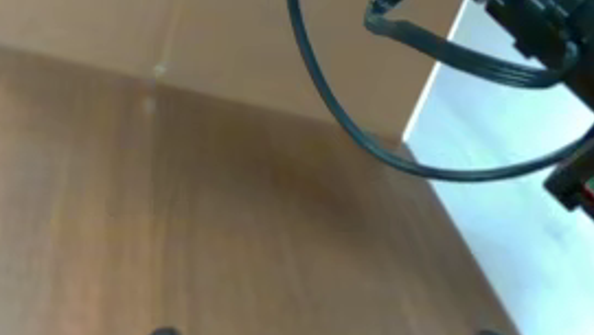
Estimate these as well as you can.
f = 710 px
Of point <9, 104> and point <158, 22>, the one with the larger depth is point <158, 22>.
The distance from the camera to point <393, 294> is 81 cm.
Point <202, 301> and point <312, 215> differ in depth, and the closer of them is point <202, 301>.
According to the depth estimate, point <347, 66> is 109 cm from the camera.
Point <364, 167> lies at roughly 106 cm from the camera.
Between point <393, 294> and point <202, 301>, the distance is 23 cm.
